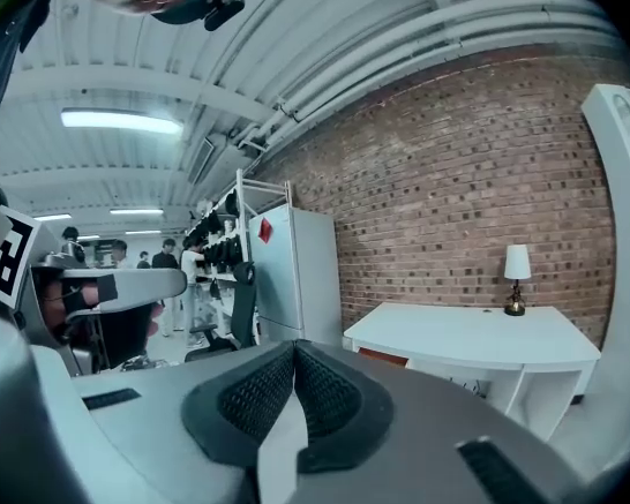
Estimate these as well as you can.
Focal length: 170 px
Q: distance from camera to the point at [409, 108]? I need it in centimetres. Roughly is fine. Don't use digits.
A: One hundred nine centimetres
Q: What's the depth to the point at [323, 156]? I need it in centimetres. Roughly is fine. Don't use digits.
A: One hundred sixty-six centimetres
Q: I'd like the distance from the camera to the point at [317, 308]. I need it in centimetres. Roughly is fine. Don't use digits.
A: One hundred twenty-nine centimetres
Q: Measure how far the point at [317, 308] and the point at [180, 224] are from each other. I need it in centimetres. Roughly is fine. Don't use digits.
A: Four hundred seventy-six centimetres
Q: The point at [195, 194] is how far from the camera? I need it in centimetres. Roughly is fine. Don't use digits.
A: Three hundred forty-five centimetres
Q: Would the point at [190, 135] be farther from the viewpoint than the point at [180, 224]? Answer yes or no.
A: No
Q: Need depth of the point at [345, 314] from the camera. I need it in centimetres. Roughly is fine. Don't use digits.
A: One hundred fifty-seven centimetres
